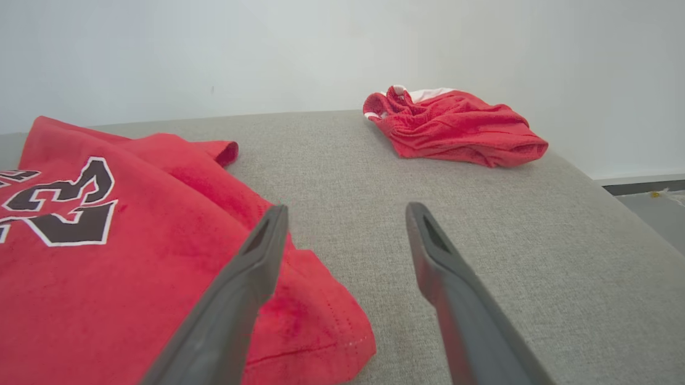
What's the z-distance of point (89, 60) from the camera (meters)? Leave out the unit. 0.555
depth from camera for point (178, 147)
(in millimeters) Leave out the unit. 273
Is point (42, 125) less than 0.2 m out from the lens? No
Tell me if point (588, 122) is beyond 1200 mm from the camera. No
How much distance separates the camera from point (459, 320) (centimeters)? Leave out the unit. 6.5
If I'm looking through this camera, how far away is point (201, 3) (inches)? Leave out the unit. 20.6
